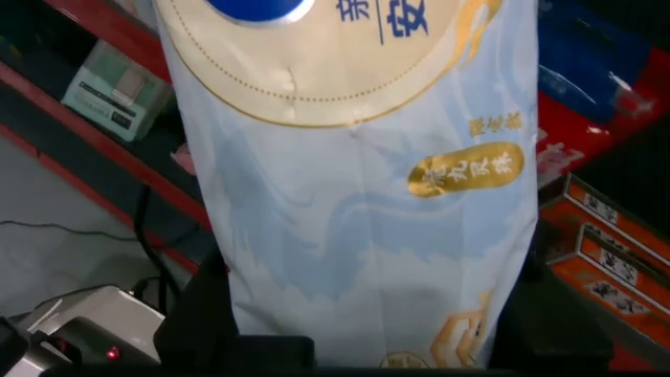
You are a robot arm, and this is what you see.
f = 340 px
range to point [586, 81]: 23.3 centimetres
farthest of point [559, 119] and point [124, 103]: Point [124, 103]
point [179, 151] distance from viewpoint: 74.5 centimetres
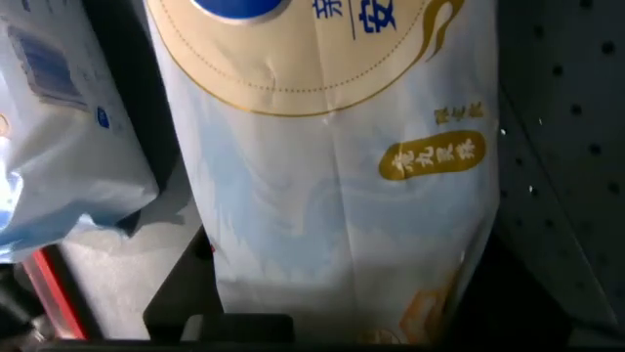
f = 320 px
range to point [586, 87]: 17.1 centimetres
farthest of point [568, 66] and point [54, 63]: Point [568, 66]
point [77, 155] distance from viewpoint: 12.8 centimetres
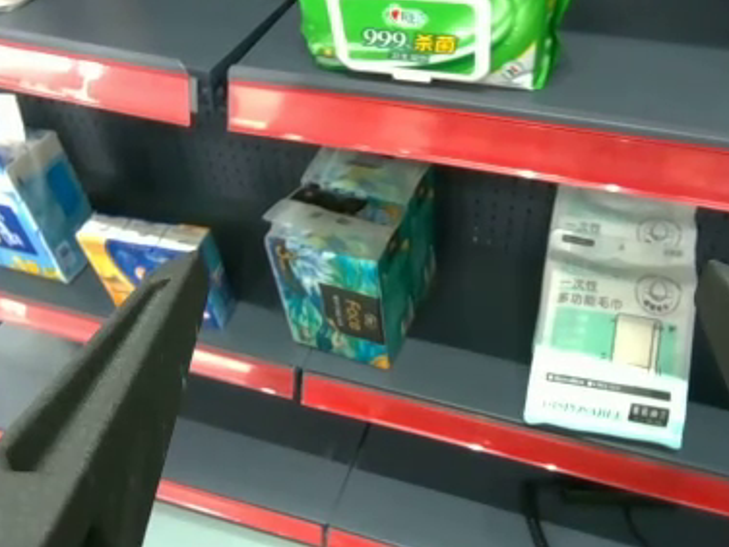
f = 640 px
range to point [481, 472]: 101.8 centimetres
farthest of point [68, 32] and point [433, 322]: Point [433, 322]
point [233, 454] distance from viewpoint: 105.7 centimetres
